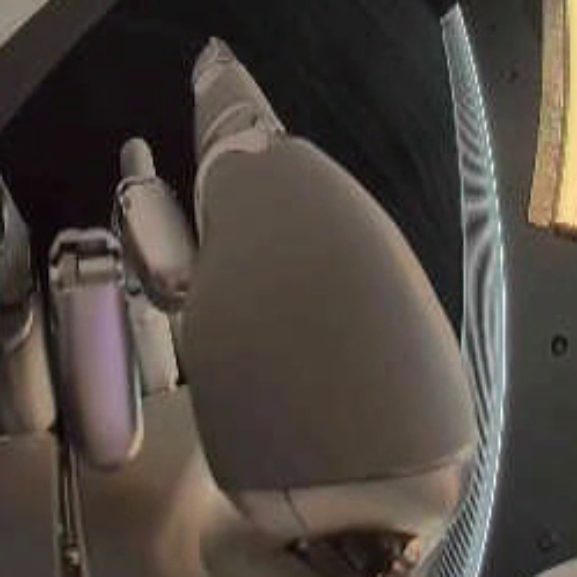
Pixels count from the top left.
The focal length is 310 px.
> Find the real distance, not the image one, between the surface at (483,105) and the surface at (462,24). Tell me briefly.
Around 3.0 feet.
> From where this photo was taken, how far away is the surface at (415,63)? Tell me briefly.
Close to 5.3 feet.
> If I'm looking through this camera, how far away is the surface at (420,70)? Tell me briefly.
Depth: 5.4 feet.
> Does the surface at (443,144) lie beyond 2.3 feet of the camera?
Yes.
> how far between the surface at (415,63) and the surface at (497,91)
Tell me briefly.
Roughly 2.1 feet in a straight line.
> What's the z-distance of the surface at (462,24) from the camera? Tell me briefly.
6.9 feet from the camera.
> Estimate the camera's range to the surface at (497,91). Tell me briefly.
Approximately 5.6 feet.
